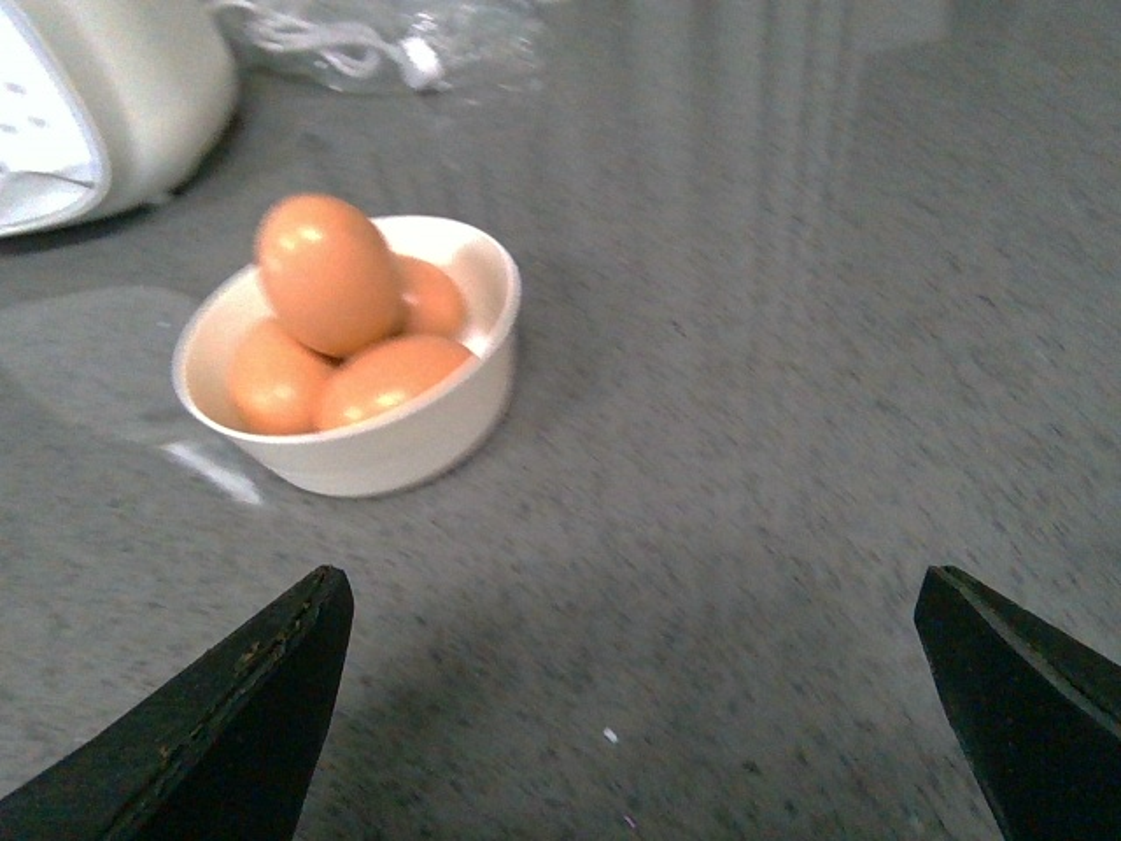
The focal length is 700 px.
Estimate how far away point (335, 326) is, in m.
0.220
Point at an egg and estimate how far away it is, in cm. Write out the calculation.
Location: (328, 272)
Edge pixels: (290, 196), (365, 345)
Apparent size = √((365 − 290)² + (345 − 196)²) = 167 px
Actual size ≈ 5.0 cm
Distance = focal length × actual size / apparent size = 700 × 5.0 / 167 = 21.0 cm
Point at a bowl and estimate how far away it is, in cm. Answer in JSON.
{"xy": [403, 447], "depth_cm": 21.6}
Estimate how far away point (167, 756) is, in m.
0.064
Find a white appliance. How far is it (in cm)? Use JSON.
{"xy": [118, 88], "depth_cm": 36.6}
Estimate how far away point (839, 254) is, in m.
0.299
